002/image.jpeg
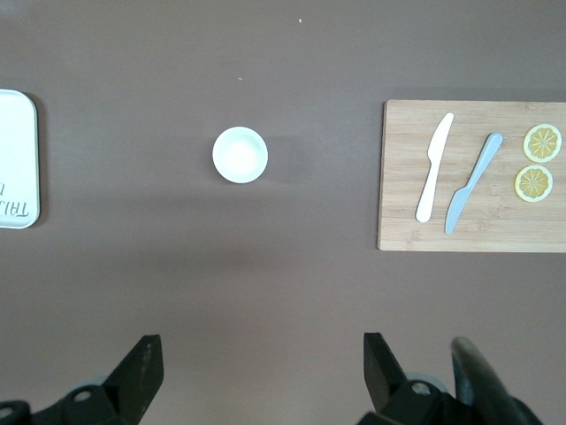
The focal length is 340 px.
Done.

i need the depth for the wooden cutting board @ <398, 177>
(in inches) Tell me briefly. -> The camera is 21.2 in from the wooden cutting board @ <398, 177>.
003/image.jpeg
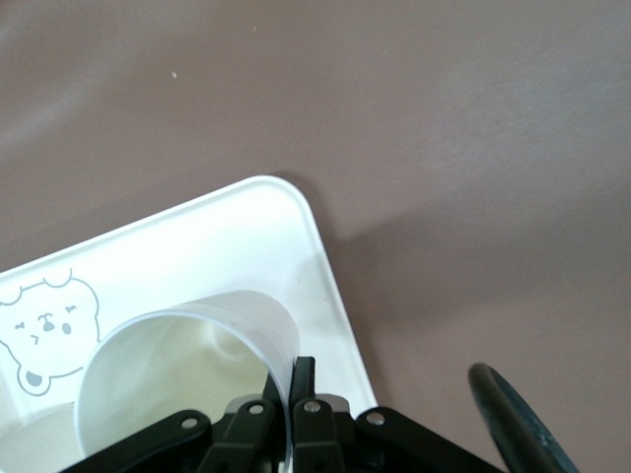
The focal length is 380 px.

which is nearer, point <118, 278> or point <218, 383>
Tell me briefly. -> Point <218, 383> is nearer.
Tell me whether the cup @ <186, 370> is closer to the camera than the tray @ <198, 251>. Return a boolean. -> true
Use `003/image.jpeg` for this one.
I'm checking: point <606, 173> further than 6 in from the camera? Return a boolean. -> true
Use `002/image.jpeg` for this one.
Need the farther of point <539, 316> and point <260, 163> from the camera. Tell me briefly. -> Point <539, 316> sits farther back.
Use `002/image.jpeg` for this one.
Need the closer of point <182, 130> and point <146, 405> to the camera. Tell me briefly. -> Looks like point <146, 405>.
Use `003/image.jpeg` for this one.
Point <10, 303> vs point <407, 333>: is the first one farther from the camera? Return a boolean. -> true
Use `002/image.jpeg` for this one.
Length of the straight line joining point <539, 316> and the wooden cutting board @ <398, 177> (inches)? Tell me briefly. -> They're about 13.9 in apart.
